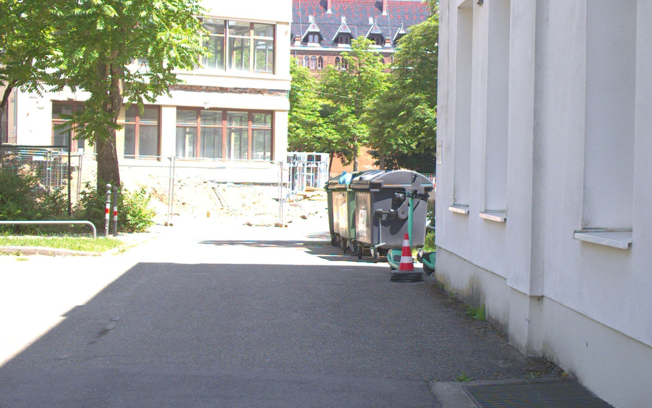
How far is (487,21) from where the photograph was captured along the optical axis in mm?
12432

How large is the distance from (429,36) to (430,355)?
57.0 metres

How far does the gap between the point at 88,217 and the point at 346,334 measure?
16.8 metres

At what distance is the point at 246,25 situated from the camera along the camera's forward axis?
58938 millimetres

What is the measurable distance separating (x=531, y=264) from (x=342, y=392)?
218 centimetres

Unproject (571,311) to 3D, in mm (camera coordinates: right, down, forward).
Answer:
(1741, 752, 8622)

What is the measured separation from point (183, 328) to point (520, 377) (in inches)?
147

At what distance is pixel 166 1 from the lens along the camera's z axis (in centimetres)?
2384

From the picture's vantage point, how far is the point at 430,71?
68.1 meters

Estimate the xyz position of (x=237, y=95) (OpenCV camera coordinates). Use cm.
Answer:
(-415, -504, 5716)

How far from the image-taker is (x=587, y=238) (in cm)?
810

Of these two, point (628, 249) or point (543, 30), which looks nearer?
point (628, 249)

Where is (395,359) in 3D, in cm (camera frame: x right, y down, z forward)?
(54, 120, 948)

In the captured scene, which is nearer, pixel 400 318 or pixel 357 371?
pixel 357 371

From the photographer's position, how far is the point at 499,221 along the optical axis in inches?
441

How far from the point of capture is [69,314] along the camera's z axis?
39.6ft

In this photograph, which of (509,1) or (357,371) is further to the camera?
(509,1)

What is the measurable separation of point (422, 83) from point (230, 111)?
1447 cm

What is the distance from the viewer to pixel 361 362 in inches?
366

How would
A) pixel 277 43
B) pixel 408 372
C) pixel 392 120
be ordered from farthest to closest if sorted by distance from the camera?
pixel 392 120
pixel 277 43
pixel 408 372

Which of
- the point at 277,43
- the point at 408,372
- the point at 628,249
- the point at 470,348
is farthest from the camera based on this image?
the point at 277,43

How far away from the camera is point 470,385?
839cm

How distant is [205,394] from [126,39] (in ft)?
57.5
